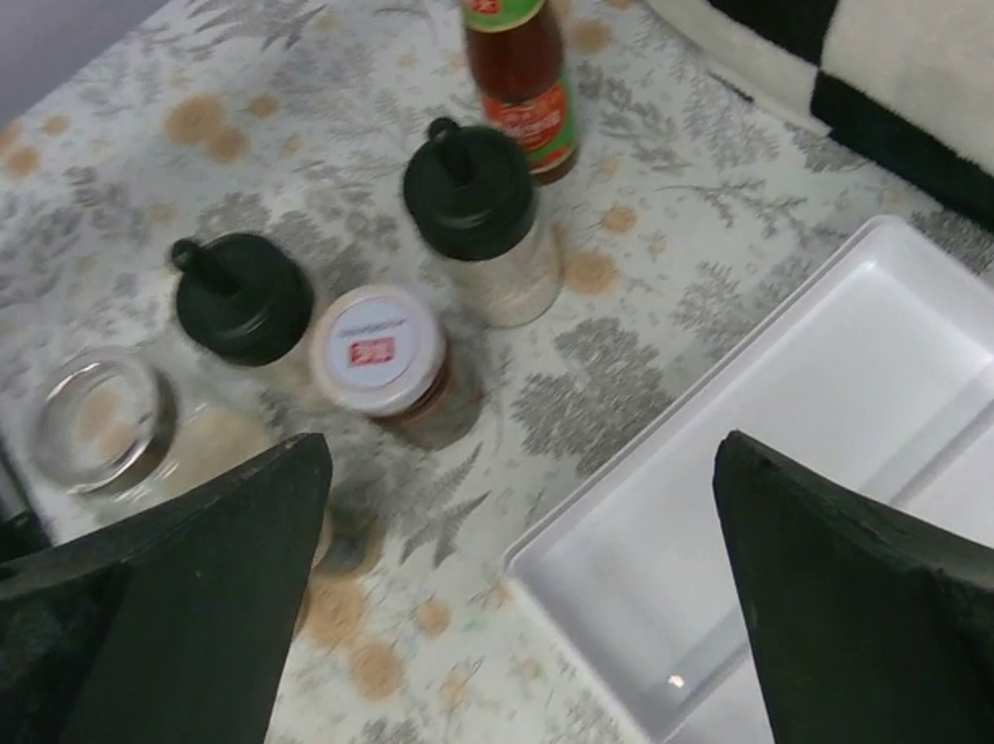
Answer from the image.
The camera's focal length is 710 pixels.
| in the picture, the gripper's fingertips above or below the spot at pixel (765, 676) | Above. |
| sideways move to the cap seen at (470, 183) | 2 cm left. |
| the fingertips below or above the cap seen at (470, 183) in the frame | Below. |
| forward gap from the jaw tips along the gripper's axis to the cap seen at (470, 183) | 19 cm. |
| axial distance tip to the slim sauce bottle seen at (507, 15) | 25 cm. |
